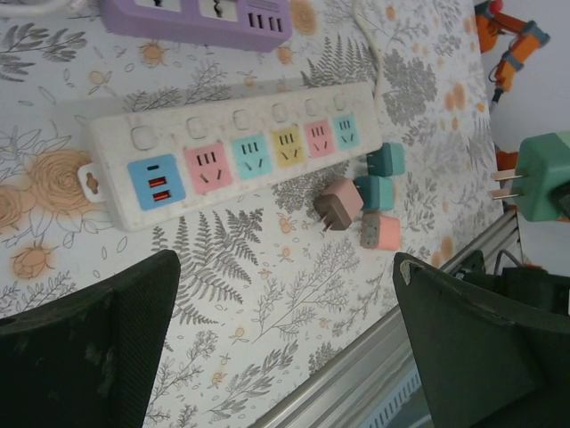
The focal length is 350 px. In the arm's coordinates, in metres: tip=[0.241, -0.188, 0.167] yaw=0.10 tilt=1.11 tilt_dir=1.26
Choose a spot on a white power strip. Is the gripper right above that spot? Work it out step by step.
White power strip: at (169, 162)
Going straight down, the gripper lands at: (159, 253)
Offset right in the picture ≈ -0.007 m (as if seen from straight overhead; perspective puts the point's pixel right of the landing spot)
Offset up in the picture ≈ 0.065 m
Picture right, in the arm's axes = (cos(yaw), sin(yaw)) = (cos(0.10), sin(0.10)) = (0.995, 0.100)
Picture up, in the arm's axes = (-sin(yaw), cos(yaw)) = (-0.100, 0.995)
Move = offset right × picture right + offset up × picture up = -0.007 × (0.995, 0.100) + 0.065 × (-0.100, 0.995) = (-0.013, 0.064) m
Goal = tip + move = (0.241, -0.188) + (-0.013, 0.064) = (0.228, -0.124) m
Distance to move = √((-0.013)² + 0.064²) = 0.065 m
Lined up (within 0.02 m)? 0.065 ≥ 0.02, so no
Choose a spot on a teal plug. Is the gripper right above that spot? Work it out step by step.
Teal plug: at (375, 189)
Going straight down, the gripper lands at: (159, 253)
Offset right in the picture ≈ 0.239 m
Offset up in the picture ≈ 0.074 m
Picture right, in the arm's axes = (cos(yaw), sin(yaw)) = (cos(0.10), sin(0.10)) = (0.995, 0.100)
Picture up, in the arm's axes = (-sin(yaw), cos(yaw)) = (-0.100, 0.995)
Move = offset right × picture right + offset up × picture up = 0.239 × (0.995, 0.100) + 0.074 × (-0.100, 0.995) = (0.230, 0.098) m
Goal = tip + move = (0.241, -0.188) + (0.230, 0.098) = (0.471, -0.090) m
Distance to move = √(0.230² + 0.098²) = 0.250 m
Lined up (within 0.02 m)? 0.250 ≥ 0.02, so no
